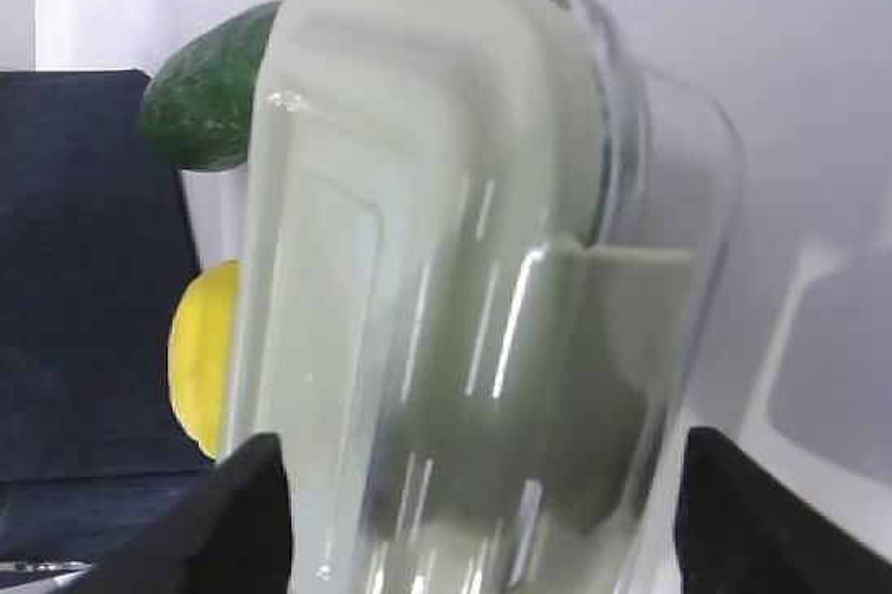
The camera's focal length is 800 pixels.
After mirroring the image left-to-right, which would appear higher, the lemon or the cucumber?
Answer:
the cucumber
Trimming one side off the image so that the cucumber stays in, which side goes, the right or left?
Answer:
right
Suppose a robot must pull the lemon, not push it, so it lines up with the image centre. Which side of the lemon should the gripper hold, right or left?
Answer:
right
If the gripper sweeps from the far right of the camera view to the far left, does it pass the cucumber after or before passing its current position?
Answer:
after
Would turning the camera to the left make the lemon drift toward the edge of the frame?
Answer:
no
